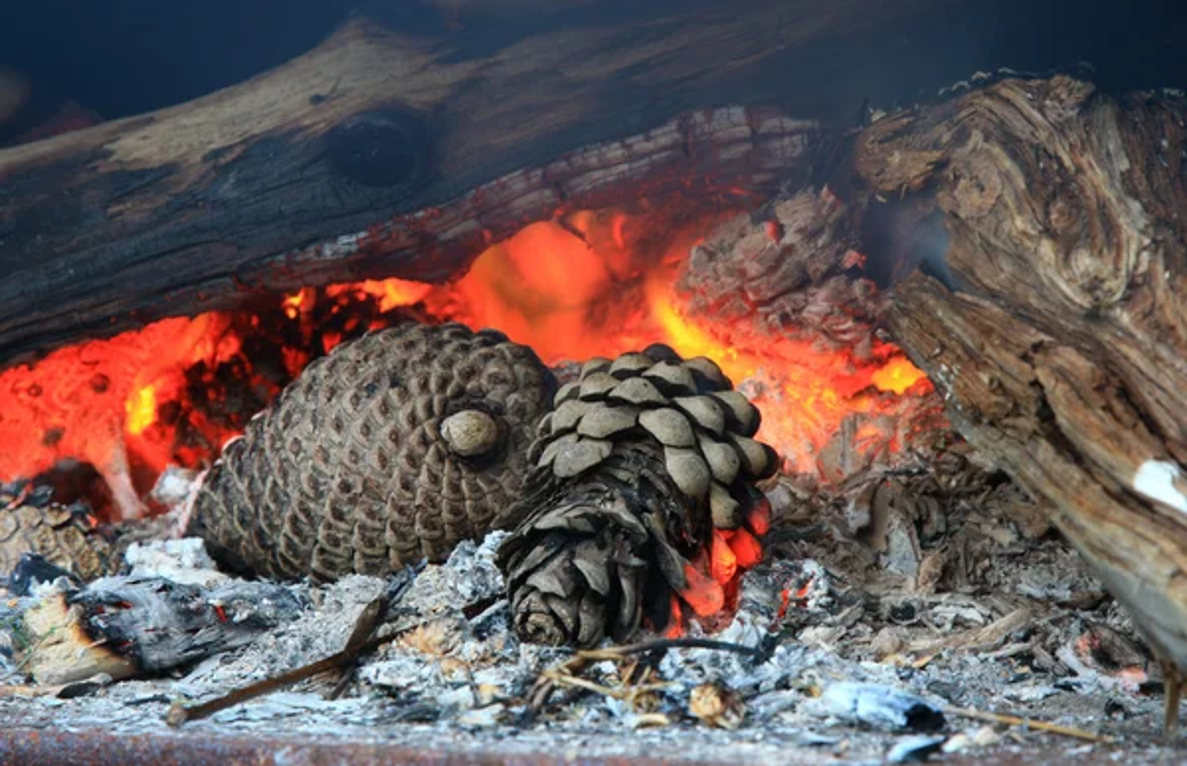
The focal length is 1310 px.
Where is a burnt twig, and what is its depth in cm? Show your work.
Pixel: (295, 673)
Opposite edges: (171, 725), (400, 632)
Apparent span = √((400 - 171)² + (725 - 632)²) = 247 px
Real span ≈ 7.1 cm
Distance = focal length × real span / apparent span = 1310 × 7.1 / 247 = 37.7 cm
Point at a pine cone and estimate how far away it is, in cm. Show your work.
Pixel: (378, 456)
Opposite edges: (204, 539), (548, 373)
Apparent span = √((548 - 204)² + (539 - 373)²) = 382 px
Real span ≈ 12.9 cm
Distance = focal length × real span / apparent span = 1310 × 12.9 / 382 = 44.2 cm
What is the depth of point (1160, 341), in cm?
34.8
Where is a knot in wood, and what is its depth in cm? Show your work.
Pixel: (382, 151)
Opposite edges: (325, 139), (432, 159)
Apparent span = √((432 - 325)² + (159 - 139)²) = 109 px
Real span ≈ 4.7 cm
Distance = focal length × real span / apparent span = 1310 × 4.7 / 109 = 56.5 cm
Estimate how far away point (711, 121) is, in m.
0.562
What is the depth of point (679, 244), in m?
0.604
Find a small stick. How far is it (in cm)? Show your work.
Pixel: (614, 654)
Opposite edges: (533, 685), (760, 650)
Apparent span = √((760 - 533)² + (685 - 650)²) = 230 px
Real span ≈ 5.9 cm
Distance = focal length × real span / apparent span = 1310 × 5.9 / 230 = 33.6 cm
